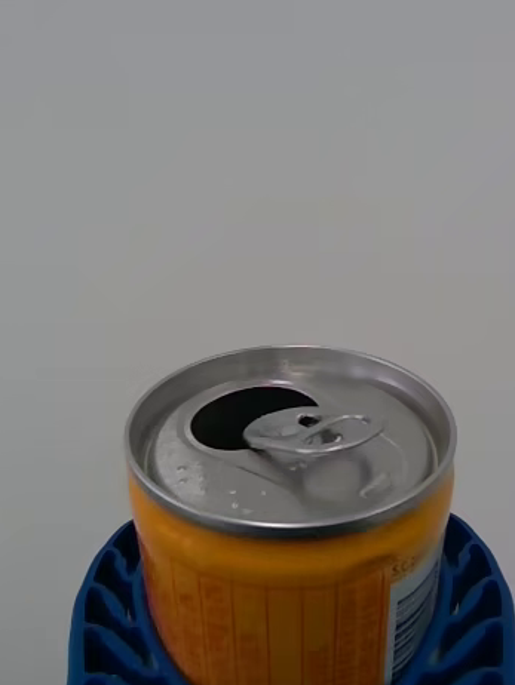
Question: Please determine how far apart the spot at (388, 100) and the spot at (348, 9) are. Give it in mm.
Answer: 41

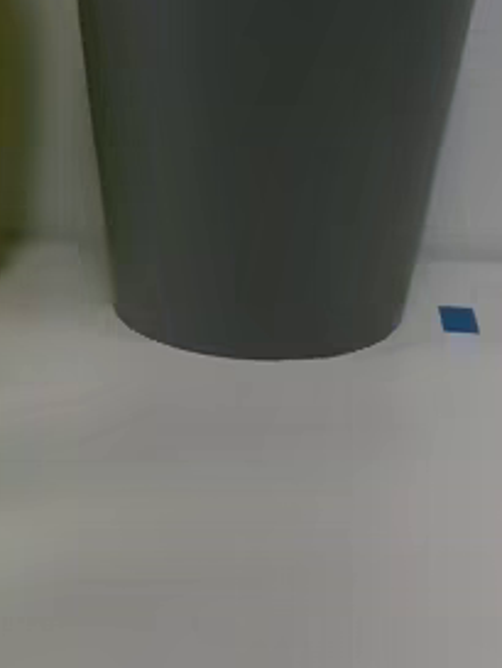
Question: Please determine how far apart the spot at (246, 270) and the gray bin at (273, 72) are. Give it in mm.
Answer: 87

